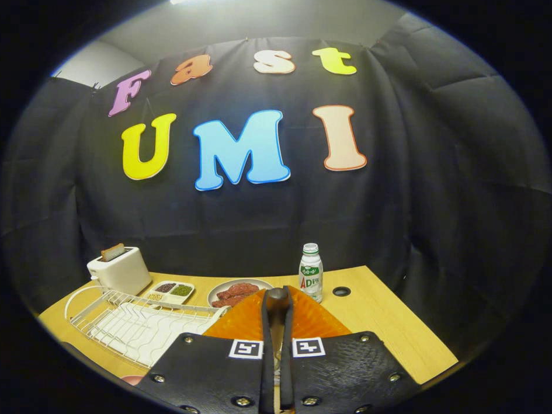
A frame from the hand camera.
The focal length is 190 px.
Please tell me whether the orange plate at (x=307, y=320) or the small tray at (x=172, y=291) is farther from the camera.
The small tray.
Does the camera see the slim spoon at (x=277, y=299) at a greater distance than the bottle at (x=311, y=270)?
Nope.
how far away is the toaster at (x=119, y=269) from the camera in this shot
0.404 m.
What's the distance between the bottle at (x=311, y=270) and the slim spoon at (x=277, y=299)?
0.332 m.
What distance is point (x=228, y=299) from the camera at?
0.461 m.
